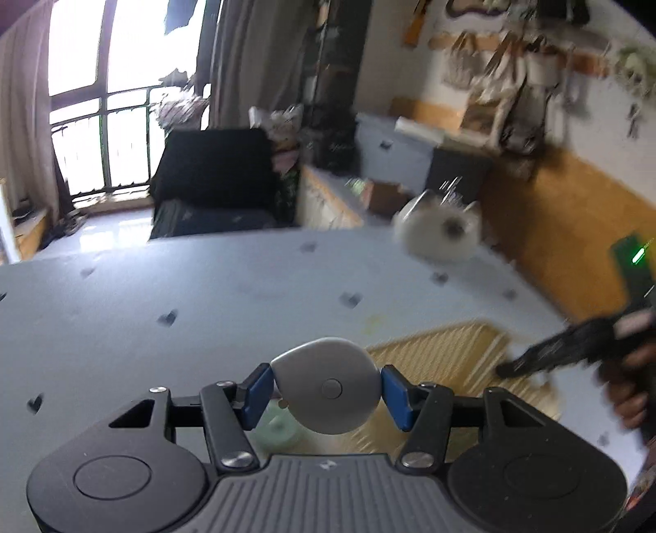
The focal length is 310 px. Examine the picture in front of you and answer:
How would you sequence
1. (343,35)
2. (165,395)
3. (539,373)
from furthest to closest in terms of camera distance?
(343,35), (539,373), (165,395)

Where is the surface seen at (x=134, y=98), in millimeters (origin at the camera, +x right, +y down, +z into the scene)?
(-1515, -1578, 1658)

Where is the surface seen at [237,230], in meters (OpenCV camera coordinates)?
(-0.341, -0.259, 1.113)

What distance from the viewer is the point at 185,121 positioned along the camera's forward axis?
148.3 cm

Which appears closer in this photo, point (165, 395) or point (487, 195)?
point (165, 395)

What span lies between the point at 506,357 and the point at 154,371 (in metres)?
0.373

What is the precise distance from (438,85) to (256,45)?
1336 mm

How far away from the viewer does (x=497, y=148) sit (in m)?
1.021

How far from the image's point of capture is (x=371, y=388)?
0.449ft

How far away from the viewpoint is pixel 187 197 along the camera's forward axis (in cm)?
104.8

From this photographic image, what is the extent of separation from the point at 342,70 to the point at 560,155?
1.415 metres

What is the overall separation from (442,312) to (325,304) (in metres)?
0.180

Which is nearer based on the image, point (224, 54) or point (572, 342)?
point (572, 342)

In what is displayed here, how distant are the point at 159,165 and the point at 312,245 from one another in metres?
0.817

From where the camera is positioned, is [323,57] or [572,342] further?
[323,57]

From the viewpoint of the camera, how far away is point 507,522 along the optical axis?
0.036 metres

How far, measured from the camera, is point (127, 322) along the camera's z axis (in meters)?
0.331

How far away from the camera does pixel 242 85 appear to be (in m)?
1.799

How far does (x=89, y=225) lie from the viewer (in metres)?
1.845

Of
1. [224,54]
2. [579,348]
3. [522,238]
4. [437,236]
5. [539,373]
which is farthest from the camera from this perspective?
[224,54]

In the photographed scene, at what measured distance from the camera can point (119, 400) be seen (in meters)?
0.248

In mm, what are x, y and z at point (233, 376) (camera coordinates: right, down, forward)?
(-98, 82, 304)

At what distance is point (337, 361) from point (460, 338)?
7.68 inches
